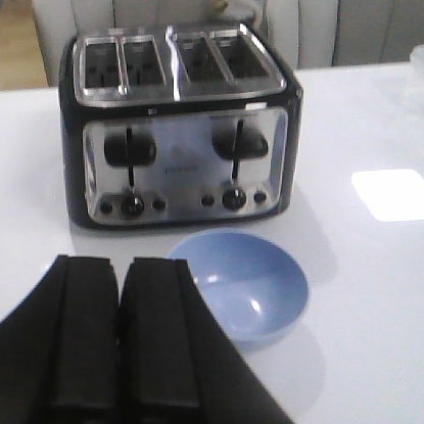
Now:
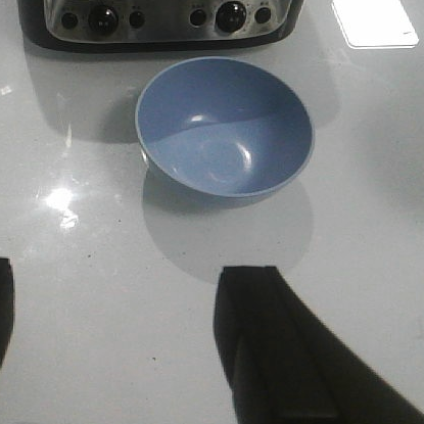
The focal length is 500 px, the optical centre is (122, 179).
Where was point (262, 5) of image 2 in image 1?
[257, 190]
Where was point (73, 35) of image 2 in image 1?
[109, 219]
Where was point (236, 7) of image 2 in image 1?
[237, 193]
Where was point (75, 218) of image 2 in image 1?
hidden
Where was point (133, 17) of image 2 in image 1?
[156, 204]
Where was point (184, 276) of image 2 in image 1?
hidden
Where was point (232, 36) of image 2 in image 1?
[236, 214]
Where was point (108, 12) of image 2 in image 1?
[136, 201]
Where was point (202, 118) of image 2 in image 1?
[217, 278]
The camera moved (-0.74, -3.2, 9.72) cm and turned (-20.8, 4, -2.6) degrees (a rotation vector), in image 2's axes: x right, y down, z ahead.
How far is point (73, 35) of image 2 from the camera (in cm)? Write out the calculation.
Same point in image 1: (109, 219)
Lens distortion: small
Without the rotation = (109, 219) rotated by (20.8, -4, 2.6) degrees = (75, 32)
Disparity in y = 32 - 35 = -3 px, too small to triangulate
Depth ≈ 45.6 cm
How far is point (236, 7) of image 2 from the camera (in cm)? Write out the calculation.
Same point in image 1: (237, 193)
Lens distortion: small
Without the rotation = (237, 193) rotated by (20.8, -4, 2.6) degrees = (209, 11)
Disparity in x = 209 - 236 = -27 px
Pixels from centre = 209 - 122 = 87 px
Depth = (focal length · move right - pixels from centre · move ahead) / disparity = (500 · (-0.74) - 87 · 9.72) / (-27) = (-370 - 845.64) / (-27) = -1215.64 / (-27) = 45.0 cm
